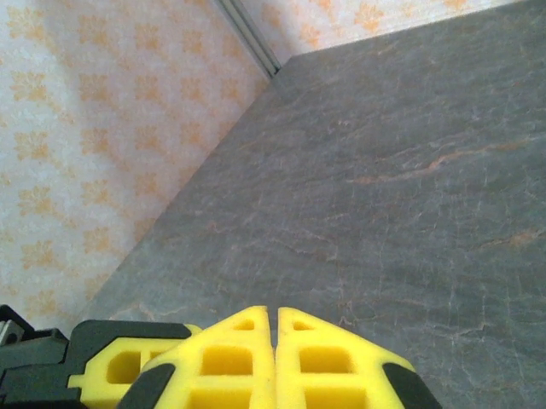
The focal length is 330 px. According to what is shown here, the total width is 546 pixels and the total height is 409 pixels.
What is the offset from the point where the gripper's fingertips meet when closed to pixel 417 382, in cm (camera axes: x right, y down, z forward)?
(2.5, -0.3, -3.5)

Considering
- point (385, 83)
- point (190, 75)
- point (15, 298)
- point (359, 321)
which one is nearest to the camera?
point (359, 321)

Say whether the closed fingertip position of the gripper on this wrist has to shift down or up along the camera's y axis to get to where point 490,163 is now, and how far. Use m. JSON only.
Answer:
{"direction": "up", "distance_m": 0.070}

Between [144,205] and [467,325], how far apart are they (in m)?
0.605

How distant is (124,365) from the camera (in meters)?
0.111

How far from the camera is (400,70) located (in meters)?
0.476

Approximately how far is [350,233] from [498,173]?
14.2cm

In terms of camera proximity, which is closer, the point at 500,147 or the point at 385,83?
the point at 500,147

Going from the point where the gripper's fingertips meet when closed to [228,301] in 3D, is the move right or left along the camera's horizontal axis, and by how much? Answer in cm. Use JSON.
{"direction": "left", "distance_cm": 5.5}

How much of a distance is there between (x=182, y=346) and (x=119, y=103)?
2.120 feet

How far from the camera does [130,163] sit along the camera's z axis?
2.124ft

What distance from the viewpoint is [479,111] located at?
34.6cm

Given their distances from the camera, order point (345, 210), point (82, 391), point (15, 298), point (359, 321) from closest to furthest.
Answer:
point (82, 391) < point (359, 321) < point (345, 210) < point (15, 298)

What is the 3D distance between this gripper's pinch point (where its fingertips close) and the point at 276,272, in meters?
0.276

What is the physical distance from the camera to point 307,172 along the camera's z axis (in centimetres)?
44.8

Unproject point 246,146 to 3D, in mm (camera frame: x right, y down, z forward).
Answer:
(-52, -98, 594)

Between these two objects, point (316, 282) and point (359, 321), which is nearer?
point (359, 321)

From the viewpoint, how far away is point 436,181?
32.2 centimetres

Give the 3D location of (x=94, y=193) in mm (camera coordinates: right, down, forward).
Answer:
(-338, -15, 614)

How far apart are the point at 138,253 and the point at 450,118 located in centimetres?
51.1

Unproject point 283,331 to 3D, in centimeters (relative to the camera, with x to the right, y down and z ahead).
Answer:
(0.2, 3.0, 7.7)

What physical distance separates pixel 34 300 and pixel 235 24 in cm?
67.0

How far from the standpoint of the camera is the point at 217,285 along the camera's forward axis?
408 millimetres

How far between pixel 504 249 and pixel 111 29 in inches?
26.40

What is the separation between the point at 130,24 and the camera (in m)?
0.607

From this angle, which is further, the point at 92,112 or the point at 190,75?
the point at 190,75

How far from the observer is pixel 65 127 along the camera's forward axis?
568 millimetres
